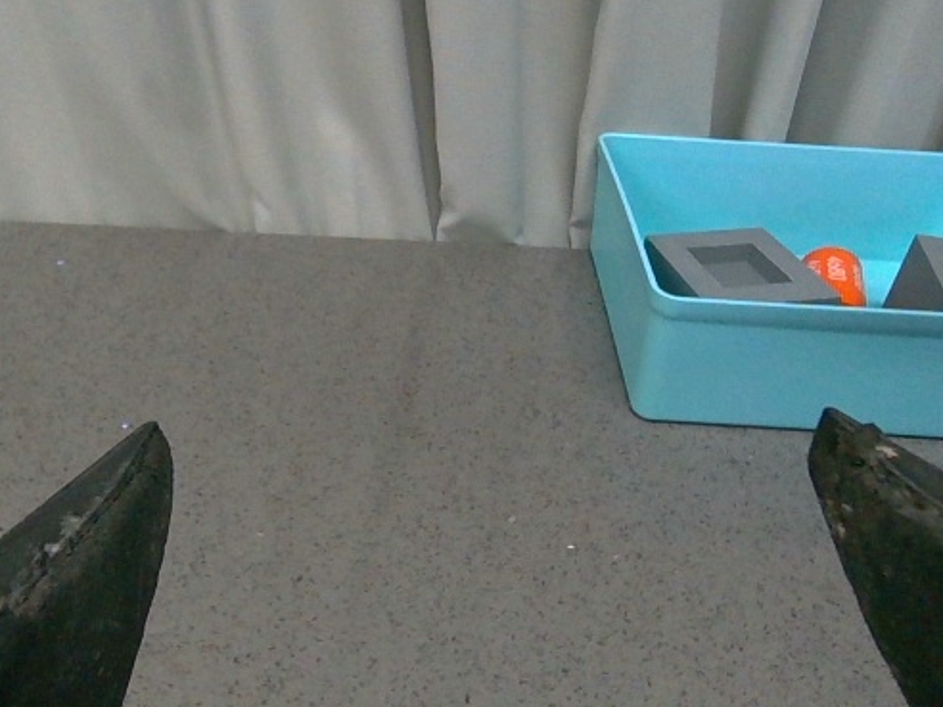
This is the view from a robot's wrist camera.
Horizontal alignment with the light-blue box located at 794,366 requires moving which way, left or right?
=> right
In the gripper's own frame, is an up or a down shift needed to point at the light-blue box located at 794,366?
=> down
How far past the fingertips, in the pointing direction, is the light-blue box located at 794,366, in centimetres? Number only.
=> 29.3
